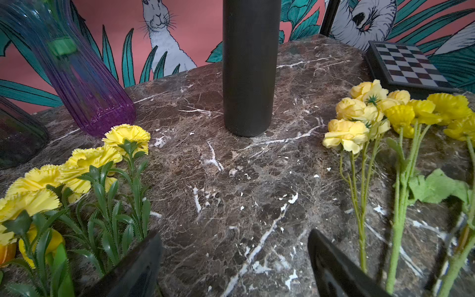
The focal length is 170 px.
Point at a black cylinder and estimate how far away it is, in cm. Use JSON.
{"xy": [251, 17], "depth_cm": 19.9}
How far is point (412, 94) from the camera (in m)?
0.379
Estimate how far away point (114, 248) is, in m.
0.192
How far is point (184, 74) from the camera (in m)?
0.498
